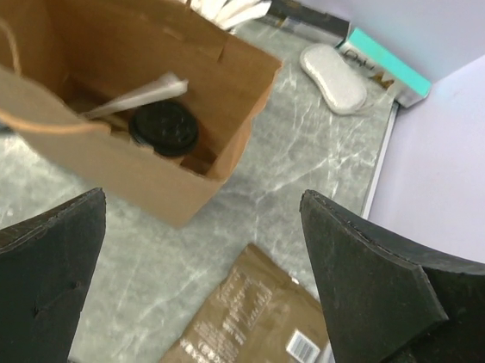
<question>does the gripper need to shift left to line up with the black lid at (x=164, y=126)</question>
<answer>yes</answer>
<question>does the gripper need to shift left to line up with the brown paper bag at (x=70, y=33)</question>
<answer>yes</answer>
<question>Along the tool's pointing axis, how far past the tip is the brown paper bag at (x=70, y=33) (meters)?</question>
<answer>0.286 m</answer>
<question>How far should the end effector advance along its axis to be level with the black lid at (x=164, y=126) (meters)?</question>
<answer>0.213 m</answer>
